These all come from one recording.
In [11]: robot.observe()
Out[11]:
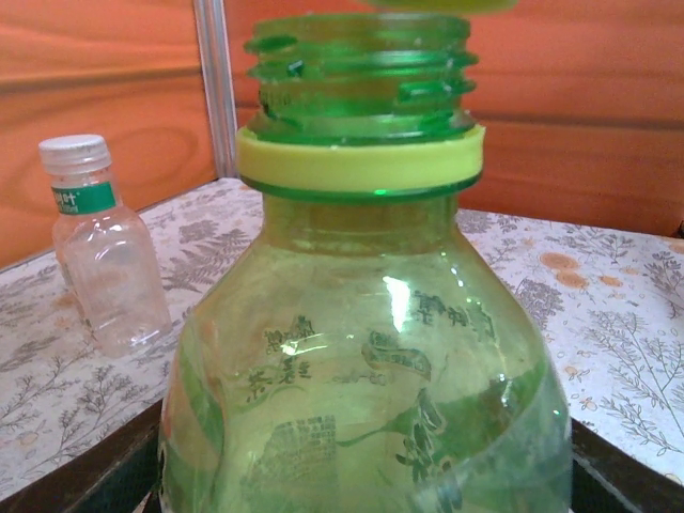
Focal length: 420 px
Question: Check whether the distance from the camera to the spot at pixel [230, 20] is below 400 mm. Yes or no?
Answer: no

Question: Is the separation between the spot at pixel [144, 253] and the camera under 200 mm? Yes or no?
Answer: no

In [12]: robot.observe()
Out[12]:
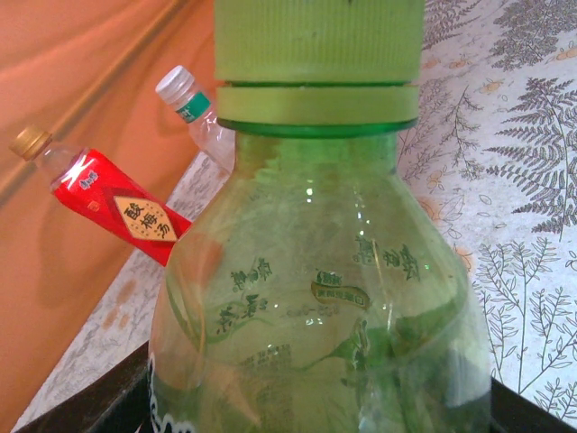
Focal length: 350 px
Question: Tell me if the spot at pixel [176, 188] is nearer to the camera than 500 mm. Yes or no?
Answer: no

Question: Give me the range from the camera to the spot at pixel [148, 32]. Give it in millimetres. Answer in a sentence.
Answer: Looking through the camera, the spot at pixel [148, 32] is about 620 mm away.

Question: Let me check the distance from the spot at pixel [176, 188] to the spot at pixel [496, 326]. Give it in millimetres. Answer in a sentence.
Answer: As the crow flies, the spot at pixel [176, 188] to the spot at pixel [496, 326] is 535 mm.

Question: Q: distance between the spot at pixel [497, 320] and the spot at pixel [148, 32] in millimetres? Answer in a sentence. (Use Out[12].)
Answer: As the crow flies, the spot at pixel [497, 320] to the spot at pixel [148, 32] is 678 mm.

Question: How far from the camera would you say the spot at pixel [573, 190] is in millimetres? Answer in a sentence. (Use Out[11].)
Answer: The spot at pixel [573, 190] lies at roughly 576 mm from the camera.

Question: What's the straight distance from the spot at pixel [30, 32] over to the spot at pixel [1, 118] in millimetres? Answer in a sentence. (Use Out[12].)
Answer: The actual distance between the spot at pixel [30, 32] and the spot at pixel [1, 118] is close to 131 mm.

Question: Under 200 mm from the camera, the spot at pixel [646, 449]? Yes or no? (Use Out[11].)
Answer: no

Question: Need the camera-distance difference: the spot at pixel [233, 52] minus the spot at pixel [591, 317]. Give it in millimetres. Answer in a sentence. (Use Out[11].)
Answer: The front-to-back separation from the spot at pixel [591, 317] back to the spot at pixel [233, 52] is 344 mm.

